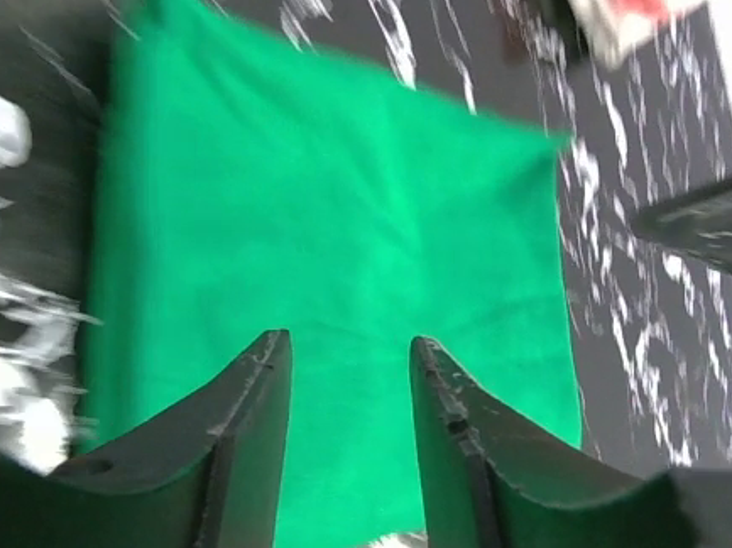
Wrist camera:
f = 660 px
How far should you strafe to line up with the green cloth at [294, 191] (millimetres)? A rough figure will do. -> 22 left
In the direction the fingers point, how far is the green cloth ahead of the jaws (millimetres)? A rough figure will do. -> 96
